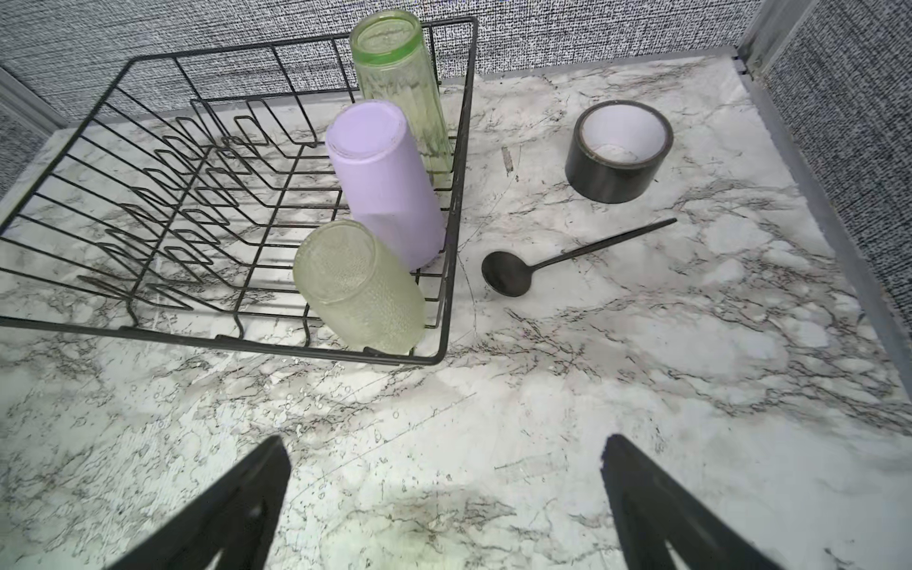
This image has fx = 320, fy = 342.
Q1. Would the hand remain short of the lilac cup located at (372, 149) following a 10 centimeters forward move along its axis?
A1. yep

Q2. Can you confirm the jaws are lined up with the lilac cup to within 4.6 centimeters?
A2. nope

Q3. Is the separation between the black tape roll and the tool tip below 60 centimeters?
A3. yep

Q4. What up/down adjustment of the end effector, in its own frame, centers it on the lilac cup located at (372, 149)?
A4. 6.3 centimeters up

